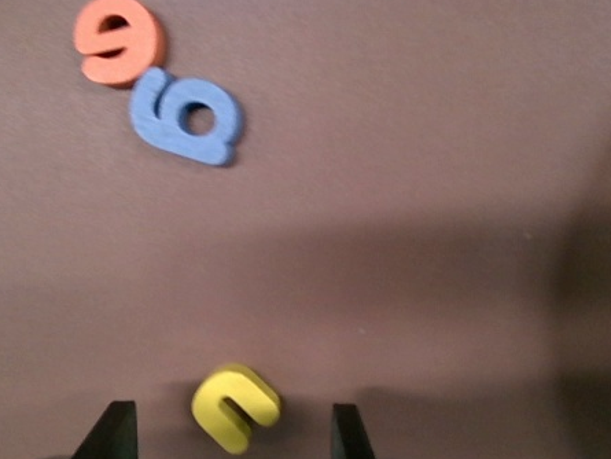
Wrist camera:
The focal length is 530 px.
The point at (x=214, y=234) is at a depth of 7 inches.
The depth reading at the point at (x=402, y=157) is 7 inches.
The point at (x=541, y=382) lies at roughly 7 inches from the camera.
